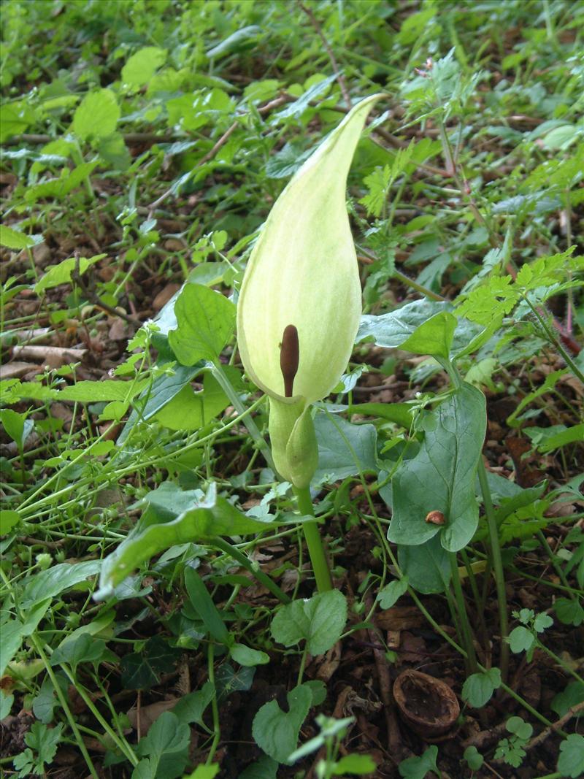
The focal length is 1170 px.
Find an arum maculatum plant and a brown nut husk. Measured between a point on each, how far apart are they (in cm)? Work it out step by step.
Arum maculatum plant: at (304, 309), depth: about 52.0 cm
Brown nut husk: at (427, 705), depth: about 57.7 cm
Offset in the image plane: about 20.1 cm
Depth offset = 57.7 - 52.0 = 5.7 cm
Straight-line distance = sqrt(offset in the image plane^2 + depth offset^2) = sqrt(20.1^2 + 5.7^2) = 20.9 cm
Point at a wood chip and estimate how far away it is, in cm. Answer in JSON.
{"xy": [50, 355], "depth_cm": 84.3}
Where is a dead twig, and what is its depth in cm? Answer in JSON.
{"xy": [223, 142], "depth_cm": 95.1}
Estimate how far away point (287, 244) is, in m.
0.51
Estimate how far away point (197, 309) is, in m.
0.59
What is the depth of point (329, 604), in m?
0.55
